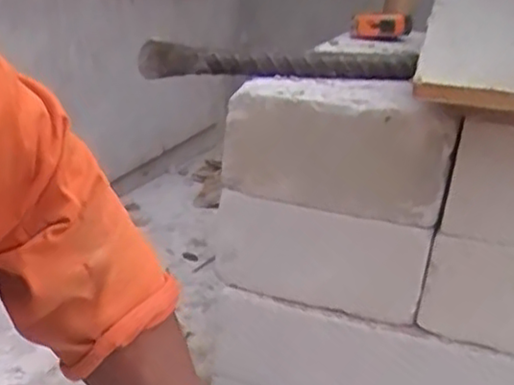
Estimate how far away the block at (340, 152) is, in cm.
63.4
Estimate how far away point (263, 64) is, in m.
0.637
